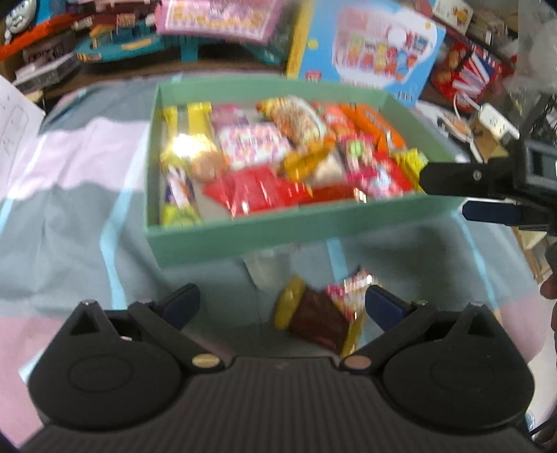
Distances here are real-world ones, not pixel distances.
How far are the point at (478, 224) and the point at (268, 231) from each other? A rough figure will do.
Roughly 33 centimetres.
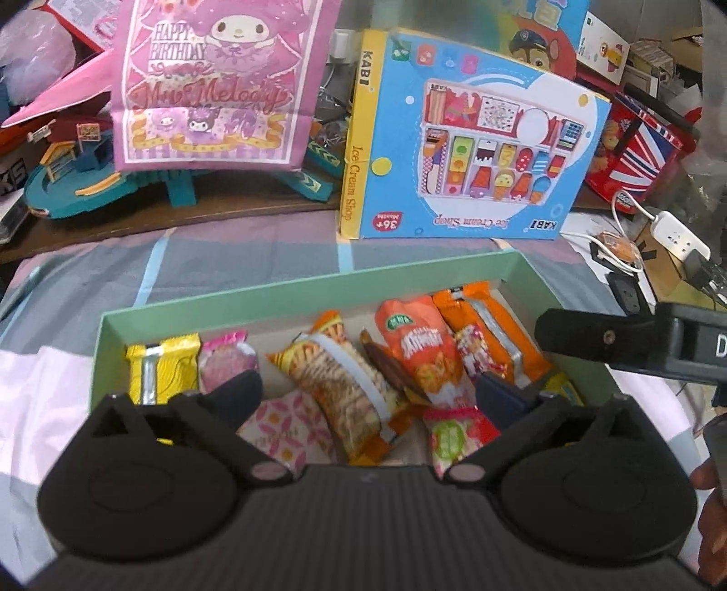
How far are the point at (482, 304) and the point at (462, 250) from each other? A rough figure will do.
Roughly 12 centimetres.
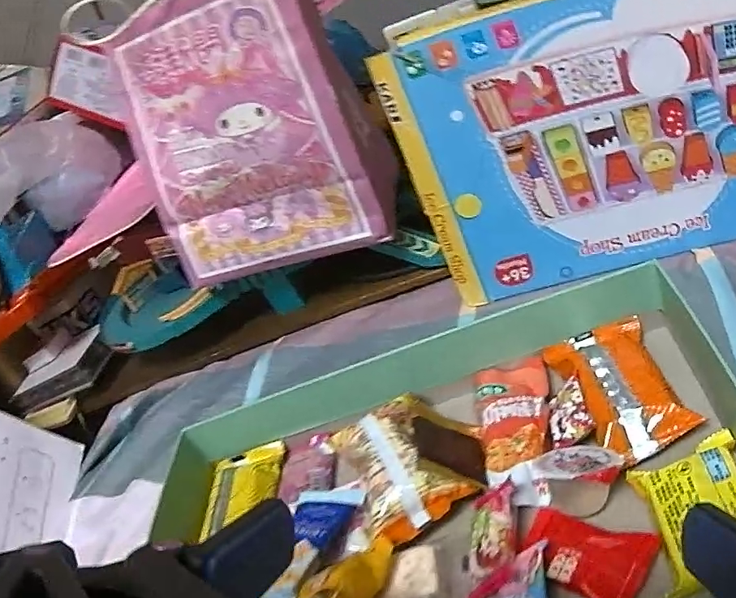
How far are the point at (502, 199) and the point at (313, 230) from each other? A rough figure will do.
Roughly 17 centimetres.
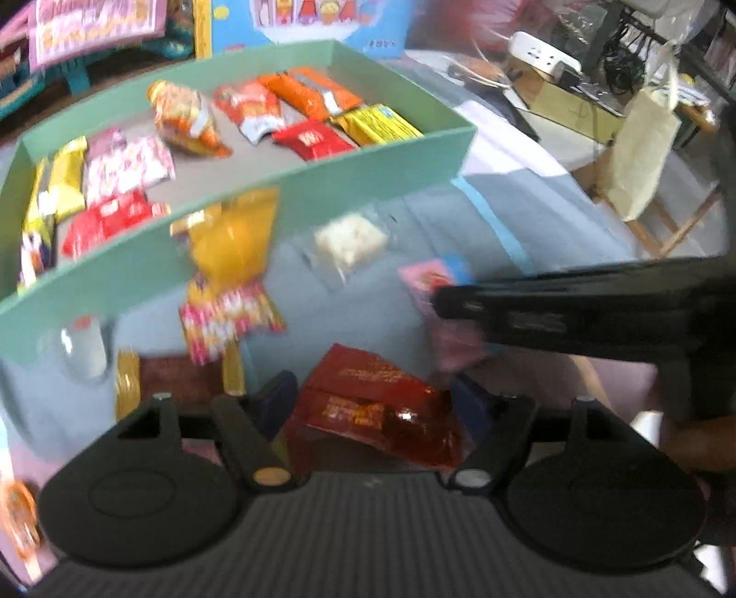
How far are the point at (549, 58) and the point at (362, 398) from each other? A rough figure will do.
Roughly 70 centimetres.
